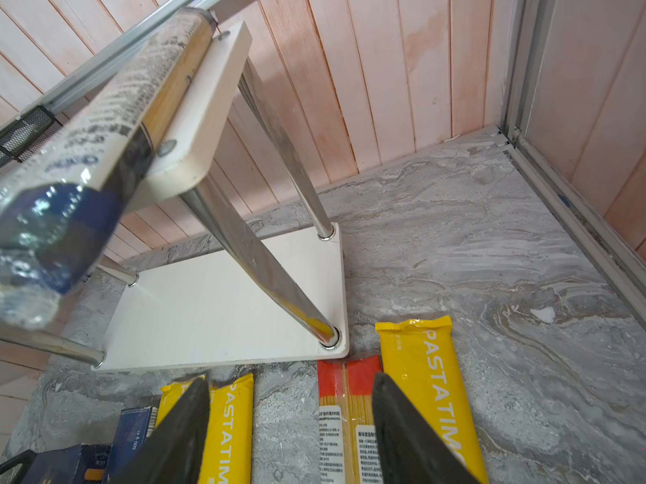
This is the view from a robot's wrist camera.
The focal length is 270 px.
Input: closer one? the spot at pixel column 284, row 303 / the spot at pixel column 311, row 298
Output: the spot at pixel column 284, row 303
Input: The spot at pixel column 12, row 367 — depth?
Output: 23.4 inches
Input: How far away does the spot at pixel column 254, row 263 sit from the point where this was shot?
Output: 7.9 inches
Input: Depth reading at the spot at pixel column 553, row 263?
Output: 15.3 inches
Input: What's the depth to the spot at pixel column 372, row 378?
Output: 13.9 inches
